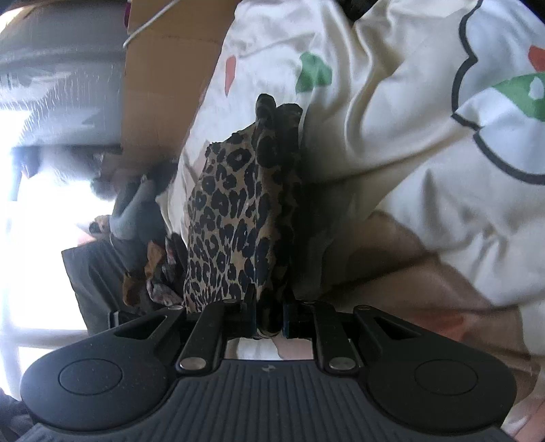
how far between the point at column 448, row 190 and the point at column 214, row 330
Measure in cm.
11.8 centimeters
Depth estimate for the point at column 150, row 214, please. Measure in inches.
I'd say 32.7 inches.
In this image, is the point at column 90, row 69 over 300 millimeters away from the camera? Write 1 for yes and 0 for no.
1
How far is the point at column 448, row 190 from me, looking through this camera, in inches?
That's 3.9 inches.
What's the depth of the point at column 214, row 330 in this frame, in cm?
About 6.9 centimeters from the camera.
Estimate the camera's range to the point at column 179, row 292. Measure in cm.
Close to 56.2 centimeters.
